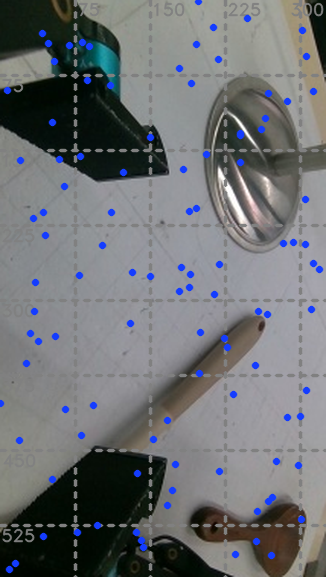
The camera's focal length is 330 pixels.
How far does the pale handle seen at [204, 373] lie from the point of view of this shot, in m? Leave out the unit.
0.253
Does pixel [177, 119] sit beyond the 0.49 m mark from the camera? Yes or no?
no
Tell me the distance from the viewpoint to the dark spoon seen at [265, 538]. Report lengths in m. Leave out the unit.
0.334
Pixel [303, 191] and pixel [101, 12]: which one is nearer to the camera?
pixel [101, 12]
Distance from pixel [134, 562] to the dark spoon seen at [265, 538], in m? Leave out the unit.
0.217
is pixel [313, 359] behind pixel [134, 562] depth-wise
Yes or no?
yes
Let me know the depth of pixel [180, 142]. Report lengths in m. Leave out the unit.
0.226
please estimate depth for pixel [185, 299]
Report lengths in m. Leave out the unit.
0.245
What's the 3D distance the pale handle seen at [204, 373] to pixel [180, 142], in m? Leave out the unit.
0.169
